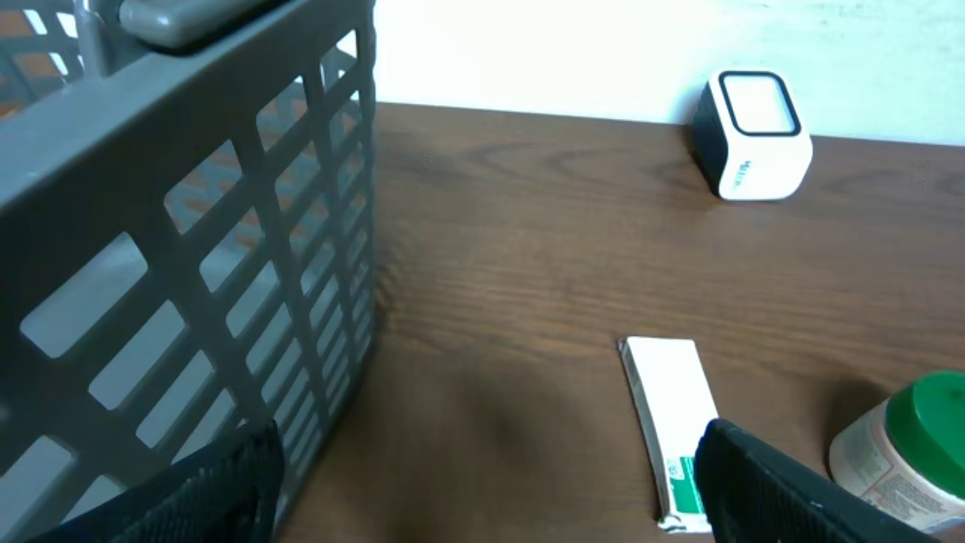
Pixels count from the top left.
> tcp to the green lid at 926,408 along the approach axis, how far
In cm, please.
around 12.9 centimeters
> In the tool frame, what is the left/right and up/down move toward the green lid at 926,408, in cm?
23.4 centimeters to the right; 10.5 centimeters down
